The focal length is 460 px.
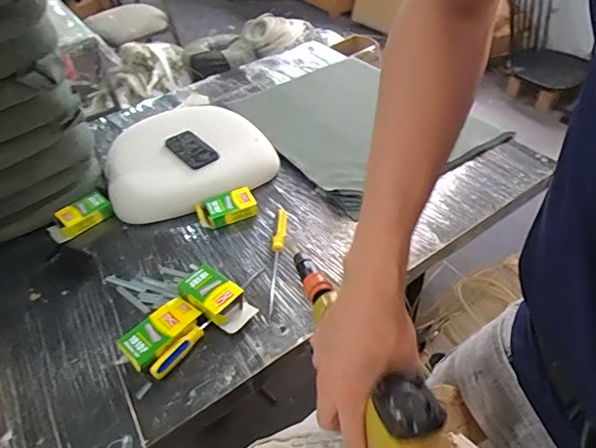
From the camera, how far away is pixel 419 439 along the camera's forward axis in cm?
31.0

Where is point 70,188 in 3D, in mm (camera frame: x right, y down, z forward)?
(-573, -88, 1155)

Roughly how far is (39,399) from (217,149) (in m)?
0.674

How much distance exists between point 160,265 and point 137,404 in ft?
1.024

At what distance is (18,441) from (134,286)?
1.087 feet

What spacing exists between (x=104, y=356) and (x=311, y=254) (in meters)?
0.463

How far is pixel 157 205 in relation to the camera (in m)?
1.111

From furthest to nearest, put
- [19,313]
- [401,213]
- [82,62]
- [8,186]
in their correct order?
[82,62], [8,186], [19,313], [401,213]

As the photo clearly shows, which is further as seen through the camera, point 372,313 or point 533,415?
point 533,415

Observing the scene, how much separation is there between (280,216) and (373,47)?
1.923 metres

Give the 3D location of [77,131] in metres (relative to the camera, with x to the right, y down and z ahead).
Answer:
(-0.517, -0.217, 1.074)

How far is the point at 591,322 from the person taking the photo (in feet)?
0.939

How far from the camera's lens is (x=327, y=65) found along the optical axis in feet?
5.388

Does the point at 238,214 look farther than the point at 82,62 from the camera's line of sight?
No

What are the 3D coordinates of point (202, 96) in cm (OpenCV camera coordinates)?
(-31.9, -42.5, 153.0)

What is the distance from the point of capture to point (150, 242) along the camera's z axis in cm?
107.8

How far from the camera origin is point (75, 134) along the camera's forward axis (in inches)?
42.32

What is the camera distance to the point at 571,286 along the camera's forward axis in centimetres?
29.9

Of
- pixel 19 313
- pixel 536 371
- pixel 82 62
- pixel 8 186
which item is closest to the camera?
pixel 536 371

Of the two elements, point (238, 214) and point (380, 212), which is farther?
point (238, 214)

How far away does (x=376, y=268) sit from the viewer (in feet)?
1.137

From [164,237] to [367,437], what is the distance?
838 mm

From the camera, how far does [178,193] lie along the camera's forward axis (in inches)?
44.41
